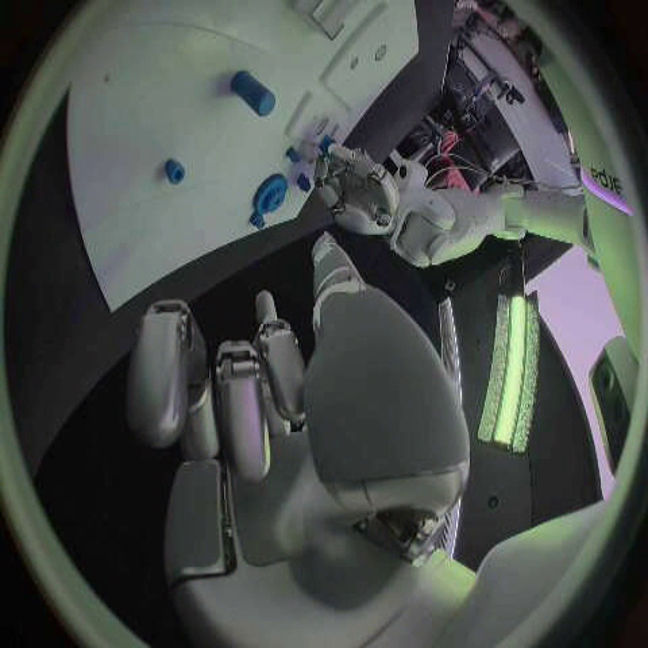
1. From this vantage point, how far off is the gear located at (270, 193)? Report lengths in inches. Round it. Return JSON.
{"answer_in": 9}
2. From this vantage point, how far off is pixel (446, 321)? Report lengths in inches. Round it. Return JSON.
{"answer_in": 82}
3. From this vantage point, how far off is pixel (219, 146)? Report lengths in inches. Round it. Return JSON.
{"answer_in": 5}
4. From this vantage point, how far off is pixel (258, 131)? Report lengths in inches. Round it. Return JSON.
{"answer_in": 6}
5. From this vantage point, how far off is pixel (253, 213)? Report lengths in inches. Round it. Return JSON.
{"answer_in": 10}
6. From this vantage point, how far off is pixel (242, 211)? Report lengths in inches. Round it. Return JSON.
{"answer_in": 9}
